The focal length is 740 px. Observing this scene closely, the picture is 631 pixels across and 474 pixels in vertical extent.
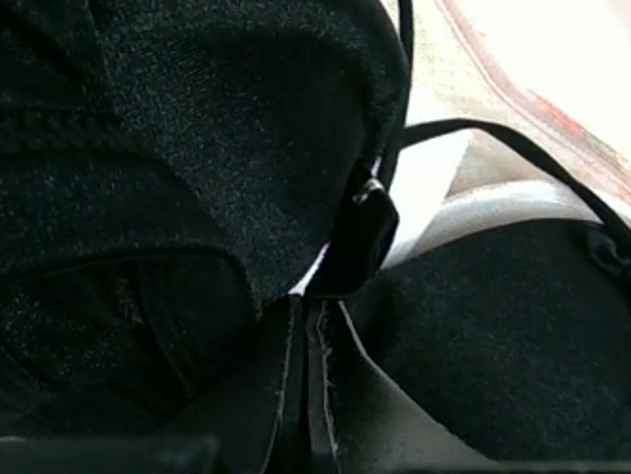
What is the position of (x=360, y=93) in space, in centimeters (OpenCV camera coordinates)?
(0.9, -2.9, 15.1)

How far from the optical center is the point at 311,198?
14.6cm

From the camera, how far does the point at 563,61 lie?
0.768 ft

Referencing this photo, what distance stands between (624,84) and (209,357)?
183 millimetres

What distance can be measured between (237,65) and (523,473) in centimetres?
11.2

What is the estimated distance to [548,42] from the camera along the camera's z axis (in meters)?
0.232

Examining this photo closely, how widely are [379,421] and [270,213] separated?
63 millimetres

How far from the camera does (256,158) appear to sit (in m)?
0.138

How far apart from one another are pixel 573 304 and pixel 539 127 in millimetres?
56

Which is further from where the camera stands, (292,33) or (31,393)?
(292,33)

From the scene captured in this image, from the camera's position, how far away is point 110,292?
11.5 cm

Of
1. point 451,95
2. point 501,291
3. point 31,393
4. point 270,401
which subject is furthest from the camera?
point 451,95

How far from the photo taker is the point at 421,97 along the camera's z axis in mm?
195

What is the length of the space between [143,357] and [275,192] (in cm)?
4.0

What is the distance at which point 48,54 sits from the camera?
0.383 ft

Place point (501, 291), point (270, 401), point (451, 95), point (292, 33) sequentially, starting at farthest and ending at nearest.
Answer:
point (451, 95), point (501, 291), point (292, 33), point (270, 401)

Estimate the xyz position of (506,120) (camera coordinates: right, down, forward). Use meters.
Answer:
(0.054, -0.033, 0.208)

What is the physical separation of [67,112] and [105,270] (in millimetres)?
25

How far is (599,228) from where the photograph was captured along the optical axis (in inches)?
8.04

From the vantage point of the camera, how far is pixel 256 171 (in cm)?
13.8

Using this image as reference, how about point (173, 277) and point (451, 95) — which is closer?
point (173, 277)

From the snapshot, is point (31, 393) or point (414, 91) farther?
point (414, 91)

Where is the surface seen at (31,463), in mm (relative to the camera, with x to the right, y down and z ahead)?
(-13, 10, 34)
